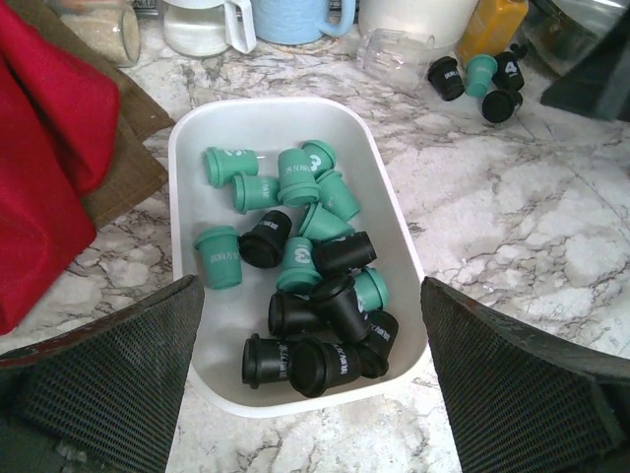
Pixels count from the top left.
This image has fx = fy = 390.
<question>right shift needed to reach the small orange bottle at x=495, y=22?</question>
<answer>Yes.</answer>
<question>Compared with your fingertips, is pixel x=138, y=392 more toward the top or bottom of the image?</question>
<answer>Bottom.</answer>
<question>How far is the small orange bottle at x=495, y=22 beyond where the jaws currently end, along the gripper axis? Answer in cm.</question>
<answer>38.5cm.</answer>
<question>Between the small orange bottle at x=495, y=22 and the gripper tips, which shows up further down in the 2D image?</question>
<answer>The gripper tips.</answer>
